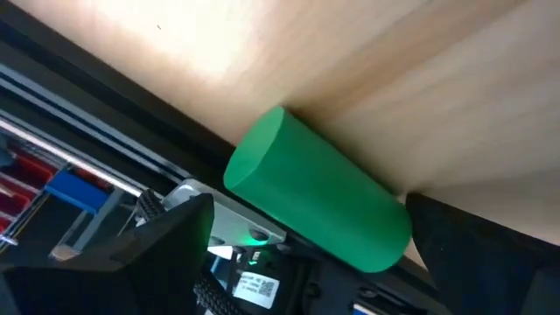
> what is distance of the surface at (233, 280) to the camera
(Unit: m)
The depth is 0.141 m.
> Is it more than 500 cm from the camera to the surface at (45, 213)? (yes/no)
No.
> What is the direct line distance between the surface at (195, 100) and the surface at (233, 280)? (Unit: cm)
Around 9.1 cm.
